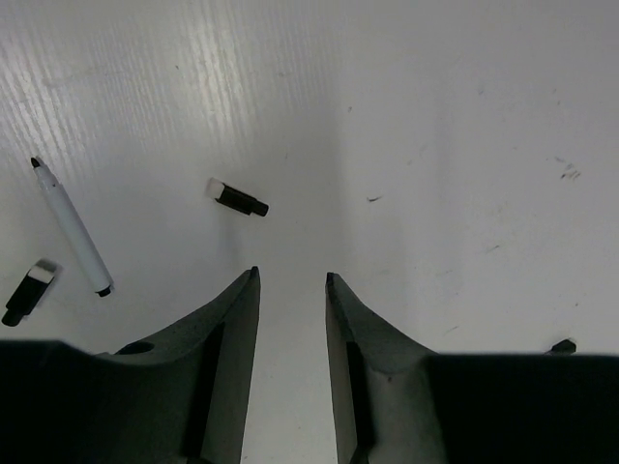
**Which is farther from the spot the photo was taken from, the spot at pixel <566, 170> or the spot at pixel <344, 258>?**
spot at pixel <566, 170>

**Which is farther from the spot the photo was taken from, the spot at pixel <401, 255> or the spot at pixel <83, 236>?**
spot at pixel <401, 255>

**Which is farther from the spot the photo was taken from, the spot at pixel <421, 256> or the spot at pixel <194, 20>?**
spot at pixel <421, 256>

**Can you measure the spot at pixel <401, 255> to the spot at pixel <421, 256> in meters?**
0.020

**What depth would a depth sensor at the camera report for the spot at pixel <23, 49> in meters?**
0.190

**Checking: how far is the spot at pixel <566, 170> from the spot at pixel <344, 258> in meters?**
0.239

